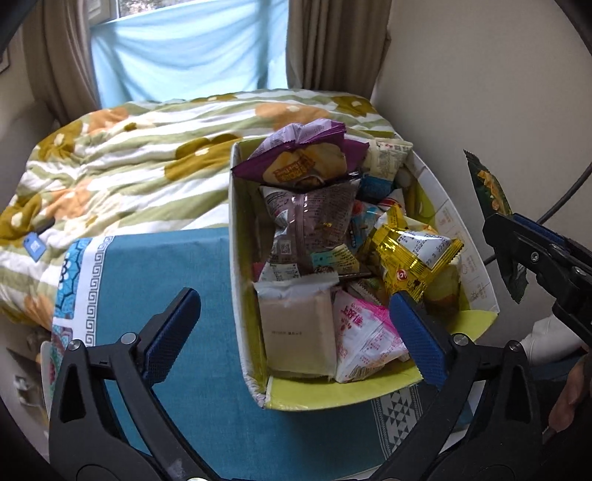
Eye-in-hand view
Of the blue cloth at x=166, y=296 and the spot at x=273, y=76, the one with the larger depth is the spot at x=273, y=76.
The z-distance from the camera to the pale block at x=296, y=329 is 18.0cm.
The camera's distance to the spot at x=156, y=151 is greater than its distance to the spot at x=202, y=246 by 38.2cm.
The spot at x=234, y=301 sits 16.3cm from the camera.
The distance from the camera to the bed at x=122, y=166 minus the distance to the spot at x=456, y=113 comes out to 9.2cm.
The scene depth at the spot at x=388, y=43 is 83.5cm.
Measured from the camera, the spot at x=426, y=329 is 7.6cm away.
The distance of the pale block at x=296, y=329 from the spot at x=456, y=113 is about 88.7cm.
